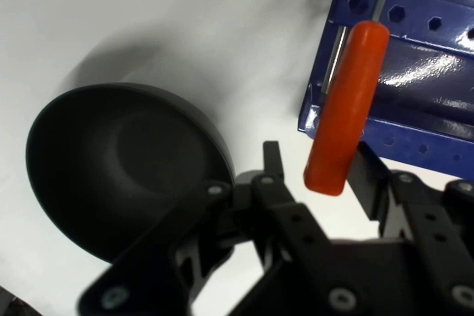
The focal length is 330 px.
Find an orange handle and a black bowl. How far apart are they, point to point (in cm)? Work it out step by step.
Orange handle: at (347, 108), depth: about 15.6 cm
Black bowl: at (80, 140), depth: about 33.1 cm
Gap across the image: about 22.2 cm
Depth gap = 33.1 - 15.6 = 17.5 cm
Straight-line distance = sqrt(gap across the image^2 + depth gap^2) = sqrt(22.2^2 + 17.5^2) = 28.3 cm
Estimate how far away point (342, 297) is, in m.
0.067
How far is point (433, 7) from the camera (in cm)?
21.3
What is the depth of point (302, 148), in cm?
34.8
